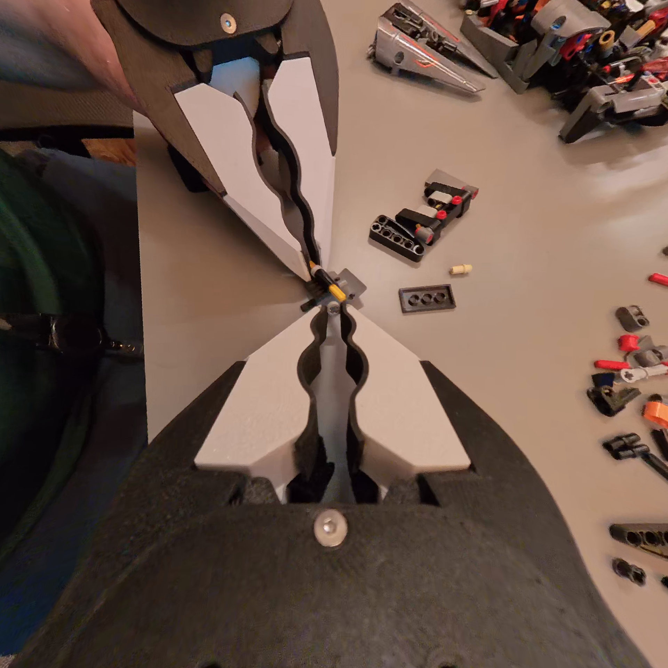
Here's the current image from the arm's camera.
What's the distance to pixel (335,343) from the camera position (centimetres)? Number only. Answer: 16.6
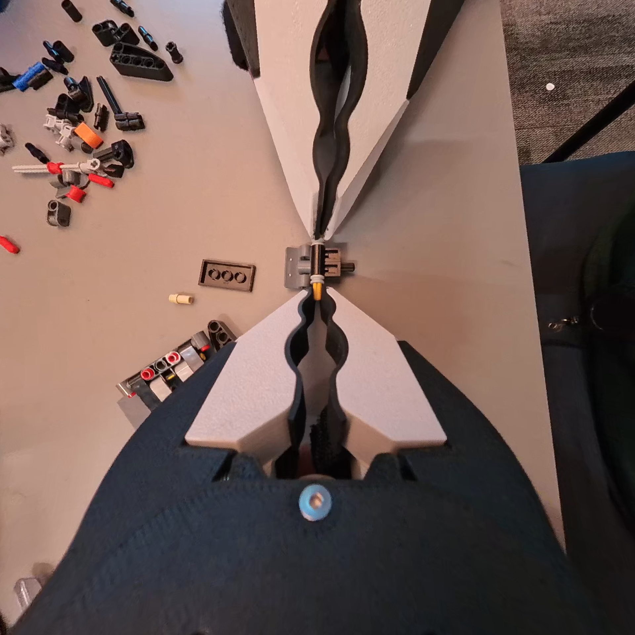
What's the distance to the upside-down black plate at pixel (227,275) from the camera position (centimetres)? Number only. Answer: 15.9
